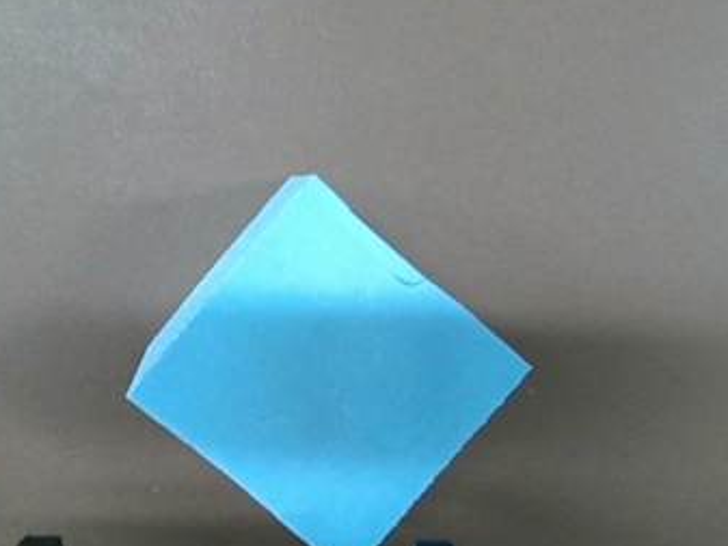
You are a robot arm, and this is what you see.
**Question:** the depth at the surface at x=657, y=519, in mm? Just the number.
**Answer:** 254

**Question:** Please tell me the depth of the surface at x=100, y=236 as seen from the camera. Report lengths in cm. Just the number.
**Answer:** 21.6

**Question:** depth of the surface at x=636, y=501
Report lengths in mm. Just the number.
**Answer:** 252

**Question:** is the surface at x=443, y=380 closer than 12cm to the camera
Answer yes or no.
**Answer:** No.

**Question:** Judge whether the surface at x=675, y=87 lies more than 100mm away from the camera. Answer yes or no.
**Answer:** Yes.

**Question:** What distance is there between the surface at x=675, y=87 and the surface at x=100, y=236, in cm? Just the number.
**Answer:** 16.3

